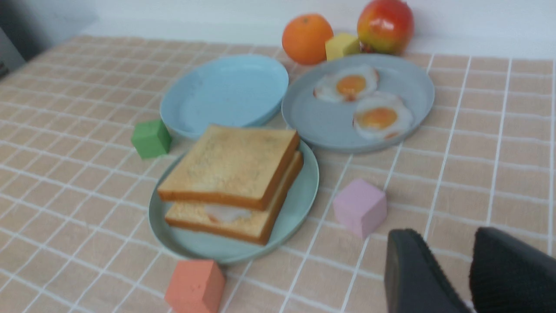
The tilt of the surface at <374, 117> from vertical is 87°.
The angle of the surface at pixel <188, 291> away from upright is 89°.
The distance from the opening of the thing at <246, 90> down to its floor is 16 mm.
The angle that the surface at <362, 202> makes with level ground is 1°.
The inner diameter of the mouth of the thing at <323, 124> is 172 mm.
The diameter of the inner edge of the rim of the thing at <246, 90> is 173 mm.
